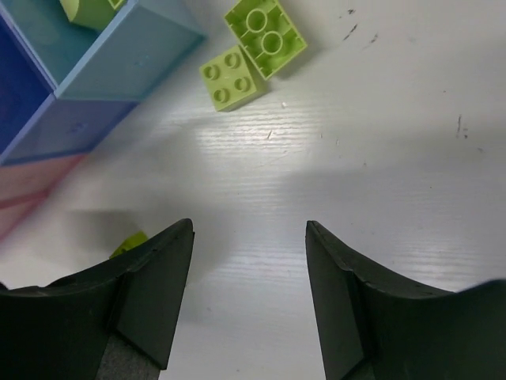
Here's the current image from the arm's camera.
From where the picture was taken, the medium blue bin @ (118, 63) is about 18.2 centimeters away.
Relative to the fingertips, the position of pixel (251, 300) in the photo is lower.
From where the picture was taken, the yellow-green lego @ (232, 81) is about 19.7 centimeters away.
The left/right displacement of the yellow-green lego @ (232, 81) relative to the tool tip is 1.2 centimeters left.
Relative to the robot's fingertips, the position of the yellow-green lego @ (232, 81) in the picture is higher.
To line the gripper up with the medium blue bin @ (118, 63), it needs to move 7.8 centimeters left.
